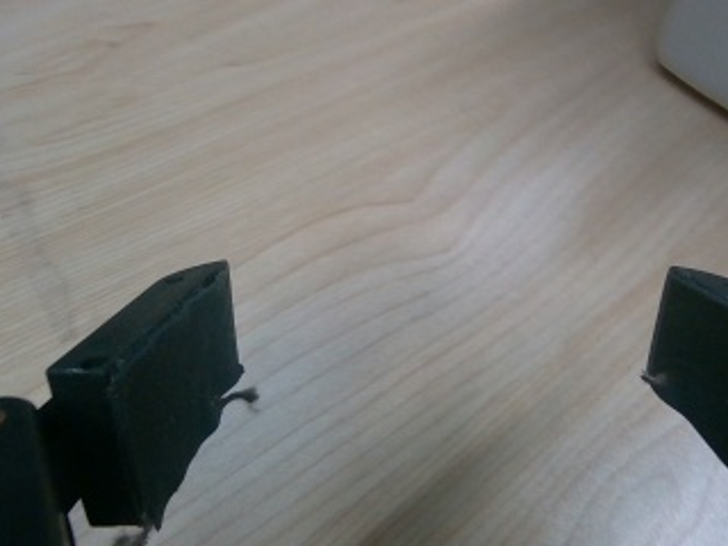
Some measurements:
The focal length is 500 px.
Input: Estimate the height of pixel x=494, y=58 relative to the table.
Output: 0.0 cm
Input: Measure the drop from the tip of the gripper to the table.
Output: 4.2 cm
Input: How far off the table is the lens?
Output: 14.3 cm
